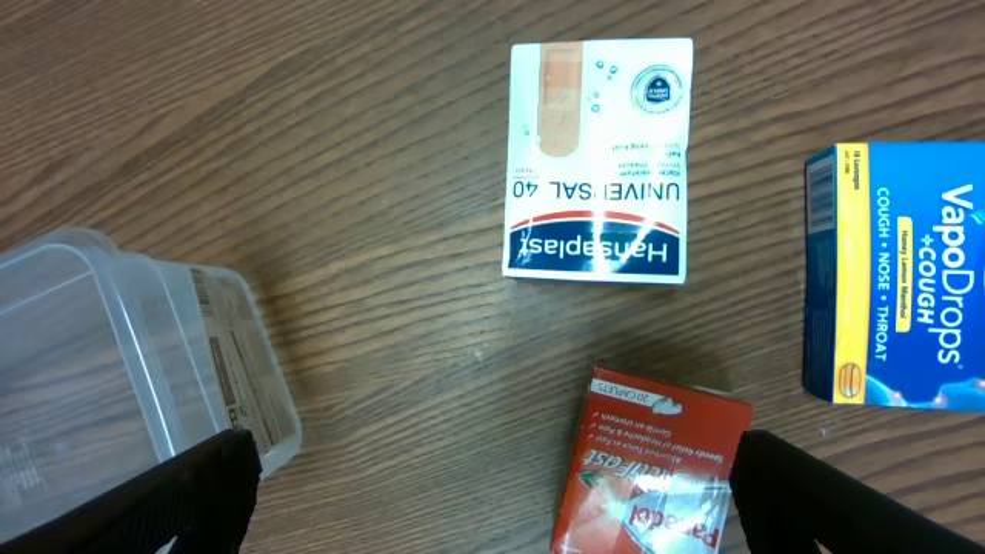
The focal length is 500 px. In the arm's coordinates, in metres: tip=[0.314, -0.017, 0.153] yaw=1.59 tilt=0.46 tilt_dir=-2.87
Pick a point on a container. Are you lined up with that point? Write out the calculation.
Container: at (142, 368)
Going straight down, the gripper lands at: (528, 348)
Error right in the image ≈ -0.135 m
Error up in the image ≈ 0.002 m
Image right, in the arm's axes = (cos(yaw), sin(yaw)) = (cos(1.59), sin(1.59)) = (-0.019, 1.000)
Image up, in the arm's axes = (-sin(yaw), cos(yaw)) = (-1.000, -0.019)
Move = error right × image right + error up × image up = -0.135 × (-0.019, 1.000) + 0.002 × (-1.000, -0.019) = (0.001, -0.135) m
Goal = tip + move = (0.314, -0.017) + (0.001, -0.135) = (0.315, -0.152) m
Distance to move = √(0.001² + (-0.135)²) = 0.135 m
Lined up (within 0.02 m)? 0.135 ≥ 0.02, so no
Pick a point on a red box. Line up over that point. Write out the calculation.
Red box: at (648, 493)
Going straight down, the gripper lands at: (528, 348)
Error right in the image ≈ 0.054 m
Error up in the image ≈ -0.059 m
Image right, in the arm's axes = (cos(yaw), sin(yaw)) = (cos(1.59), sin(1.59)) = (-0.019, 1.000)
Image up, in the arm's axes = (-sin(yaw), cos(yaw)) = (-1.000, -0.019)
Move = error right × image right + error up × image up = 0.054 × (-0.019, 1.000) + (-0.059) × (-1.000, -0.019) = (0.058, 0.055) m
Goal = tip + move = (0.314, -0.017) + (0.058, 0.055) = (0.372, 0.038) m
Distance to move = √(0.058² + 0.055²) = 0.080 m
Lined up to begin with (within 0.02 m)? 0.080 ≥ 0.02, so no
